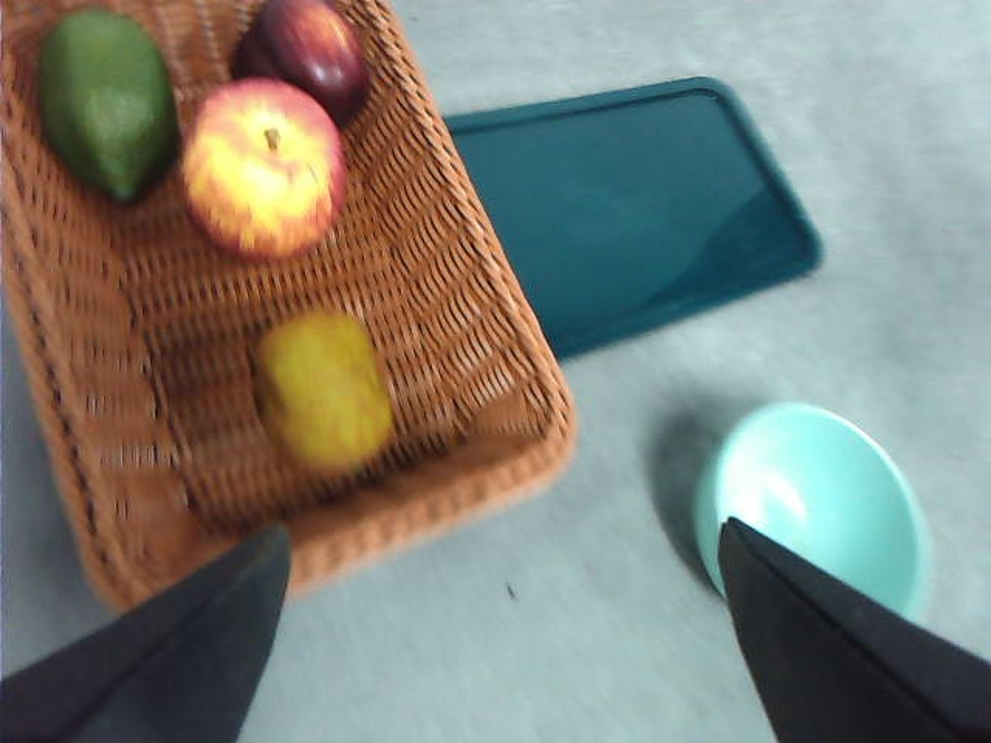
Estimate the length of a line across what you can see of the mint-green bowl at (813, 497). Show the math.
Actual size ~ 12.0 cm
Edges: (694, 489), (924, 521)
Apparent size = sqrt((924 - 694)**2 + (521 - 489)**2) = 232 px
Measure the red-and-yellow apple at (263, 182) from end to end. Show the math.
Actual size ~ 7.5 cm
Edges: (263, 81), (263, 256)
Apparent size = 256 - 81 = 175 px
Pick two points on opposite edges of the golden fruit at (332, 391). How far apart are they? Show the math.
Actual size ~ 5.4 cm
Edges: (260, 416), (383, 375)
Apparent size = sqrt((383 - 260)**2 + (416 - 375)**2) = 130 px
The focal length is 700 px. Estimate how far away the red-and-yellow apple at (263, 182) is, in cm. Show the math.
Distance = focal length * actual size / apparent size = 700 * 7.5 / 175 = 30.0 cm
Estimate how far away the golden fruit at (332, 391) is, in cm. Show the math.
Distance = focal length * actual size / apparent size = 700 * 5.4 / 130 = 29.1 cm
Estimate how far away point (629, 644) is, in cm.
35.0
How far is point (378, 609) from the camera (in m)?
0.319
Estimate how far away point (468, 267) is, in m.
0.336
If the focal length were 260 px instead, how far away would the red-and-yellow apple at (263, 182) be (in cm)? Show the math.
Distance = focal length * actual size / apparent size = 260 * 7.5 / 175 = 11.1 cm
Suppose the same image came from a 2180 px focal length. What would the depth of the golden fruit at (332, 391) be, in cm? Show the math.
Distance = focal length * actual size / apparent size = 2180 * 5.4 / 130 = 90.6 cm
